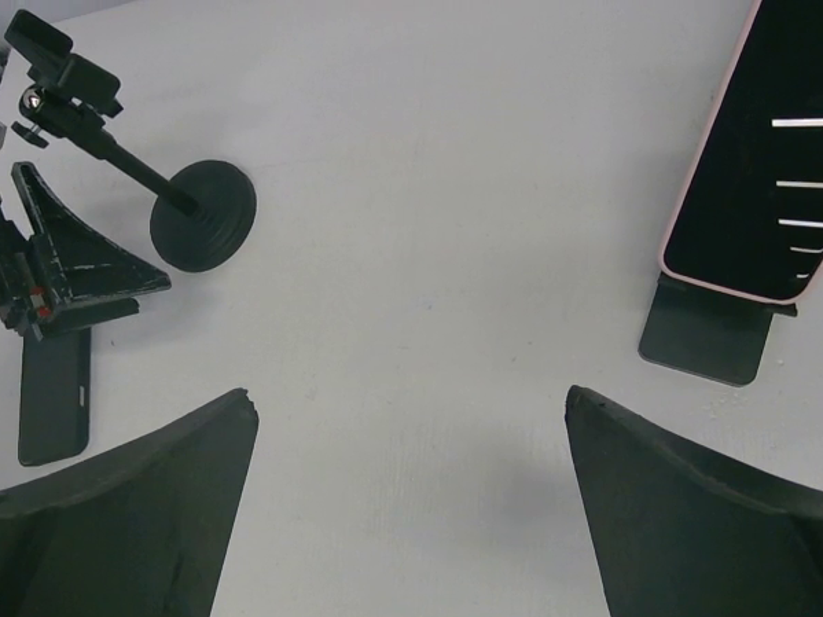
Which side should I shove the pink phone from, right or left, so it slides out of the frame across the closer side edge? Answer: Left
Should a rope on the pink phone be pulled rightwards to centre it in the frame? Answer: No
